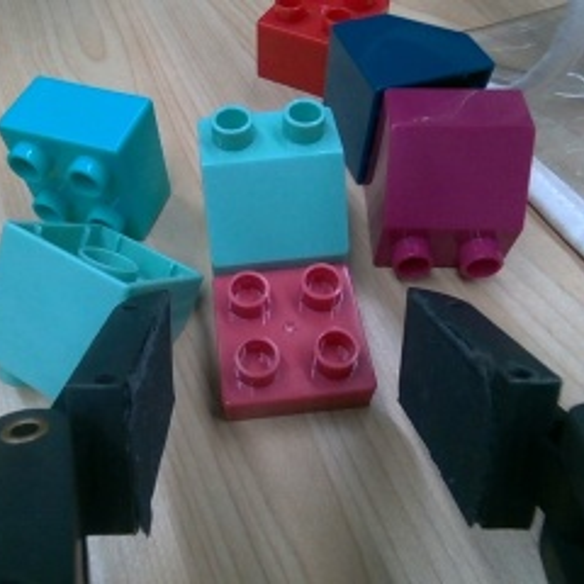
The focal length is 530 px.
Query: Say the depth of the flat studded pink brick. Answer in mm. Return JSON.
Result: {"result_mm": 113}
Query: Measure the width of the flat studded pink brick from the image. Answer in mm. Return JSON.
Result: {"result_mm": 31}
